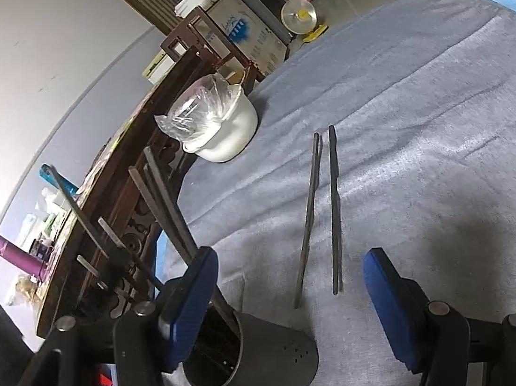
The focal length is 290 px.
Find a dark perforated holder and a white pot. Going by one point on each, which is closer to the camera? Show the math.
Dark perforated holder: at (268, 356), depth ~ 18.6 cm
White pot: at (231, 136), depth ~ 55.2 cm
Depths: 18.6 < 55.2
Closer to the camera: dark perforated holder
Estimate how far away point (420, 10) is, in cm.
45.6
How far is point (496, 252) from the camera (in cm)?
18.0
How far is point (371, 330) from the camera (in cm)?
21.6
